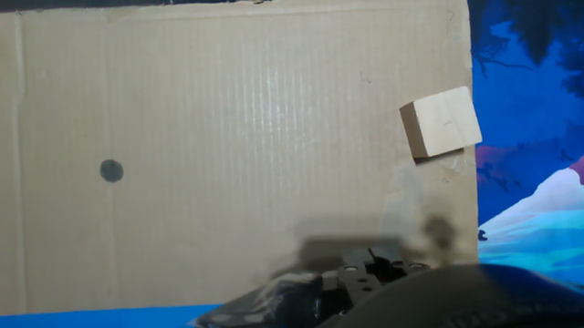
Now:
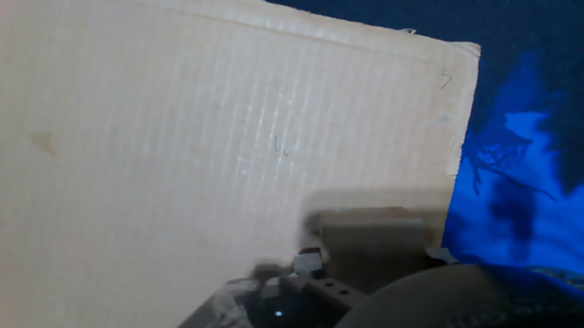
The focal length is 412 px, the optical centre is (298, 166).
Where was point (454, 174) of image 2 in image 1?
[470, 67]
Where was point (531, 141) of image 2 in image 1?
[509, 39]
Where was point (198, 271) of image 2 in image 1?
[335, 162]
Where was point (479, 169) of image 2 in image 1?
[483, 62]
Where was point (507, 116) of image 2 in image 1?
[491, 27]
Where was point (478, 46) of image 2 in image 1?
out of view
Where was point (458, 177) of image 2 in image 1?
[473, 69]
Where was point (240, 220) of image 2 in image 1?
[352, 126]
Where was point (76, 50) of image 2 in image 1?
[232, 51]
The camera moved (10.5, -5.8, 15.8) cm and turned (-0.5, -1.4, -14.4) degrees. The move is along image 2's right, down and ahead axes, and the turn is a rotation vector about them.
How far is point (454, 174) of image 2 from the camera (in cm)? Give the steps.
Match in image 1: (470, 67)
Lens distortion: small
Without the rotation = (470, 67) rotated by (0.5, 1.4, 14.4) degrees = (502, 110)
Parallax in y = 110 - 174 = -64 px
Pixels from centre = 110 - 166 = -56 px
Depth = (focal length * move down - pixels from centre * move ahead) / parallax = (412 * (-5.8) - (-56) * 15.8) / (-64) = (-2389.6 - (-884.8)) / (-64) = -1504.8 / (-64) = 23.5 cm
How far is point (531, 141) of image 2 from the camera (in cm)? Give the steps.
Match in image 1: (509, 39)
Lens distortion: small
Without the rotation = (509, 39) rotated by (0.5, 1.4, 14.4) degrees = (548, 92)
Parallax in y = 92 - 141 = -49 px
Pixels from centre = 92 - 166 = -74 px
Depth = (focal length * move down - pixels from centre * move ahead) / parallax = (412 * (-5.8) - (-74) * 15.8) / (-49) = (-2389.6 - (-1169.2)) / (-49) = -1220.4 / (-49) = 24.9 cm
